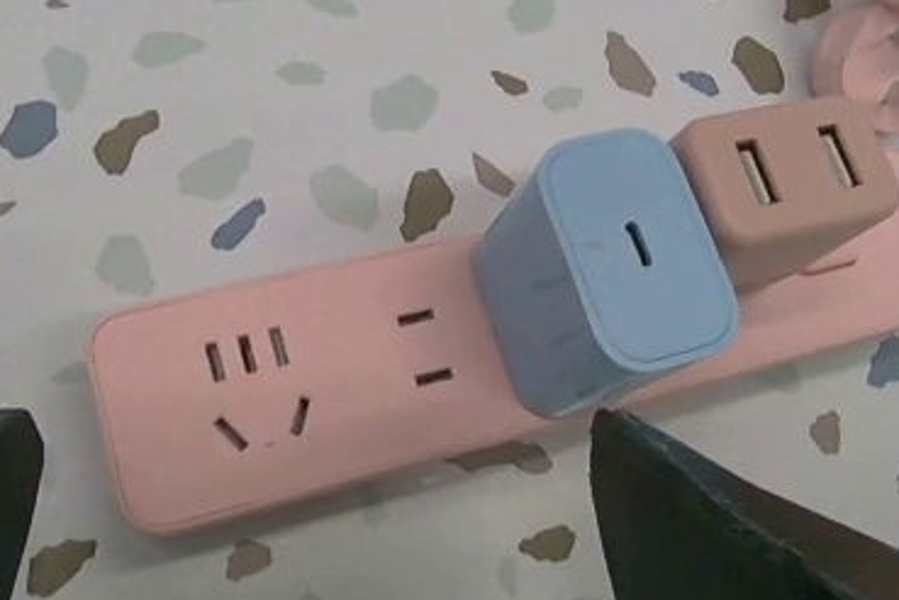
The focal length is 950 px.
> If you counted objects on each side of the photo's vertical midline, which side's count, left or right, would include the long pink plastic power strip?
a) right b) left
b
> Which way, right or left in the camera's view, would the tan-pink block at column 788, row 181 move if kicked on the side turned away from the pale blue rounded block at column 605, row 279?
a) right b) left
b
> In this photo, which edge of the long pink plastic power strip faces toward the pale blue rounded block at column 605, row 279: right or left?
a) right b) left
a
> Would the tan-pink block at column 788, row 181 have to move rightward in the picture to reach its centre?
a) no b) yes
a
